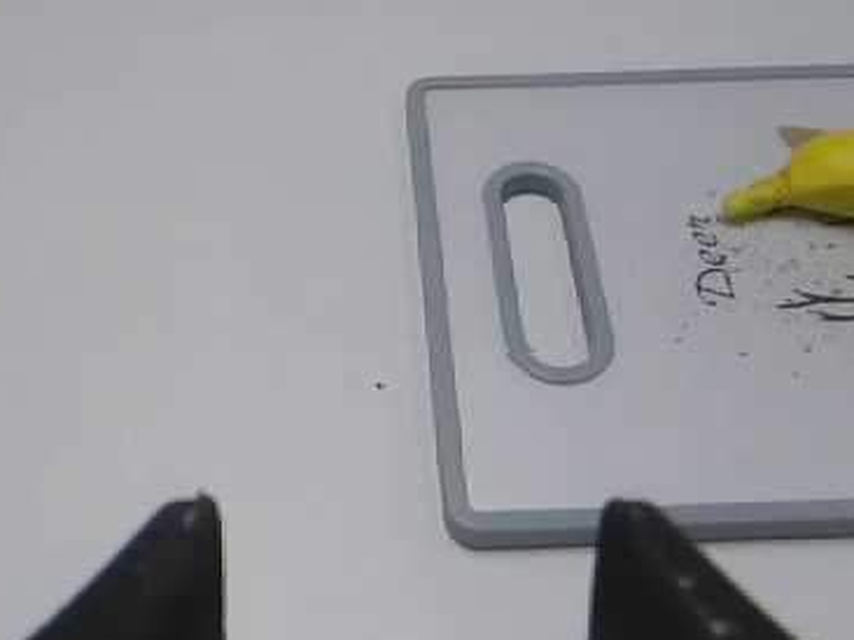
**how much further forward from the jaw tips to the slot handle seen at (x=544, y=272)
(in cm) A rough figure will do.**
Roughly 32 cm.

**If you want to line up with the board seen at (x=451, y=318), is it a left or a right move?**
Right.

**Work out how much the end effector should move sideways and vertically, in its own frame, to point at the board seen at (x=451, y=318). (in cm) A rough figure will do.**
Right 2 cm, down 9 cm.

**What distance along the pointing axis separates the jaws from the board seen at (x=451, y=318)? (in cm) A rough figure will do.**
Roughly 30 cm.

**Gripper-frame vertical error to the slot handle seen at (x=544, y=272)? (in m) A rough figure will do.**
Down 0.08 m.

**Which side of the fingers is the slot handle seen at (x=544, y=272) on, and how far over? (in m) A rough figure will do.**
Right 0.06 m.

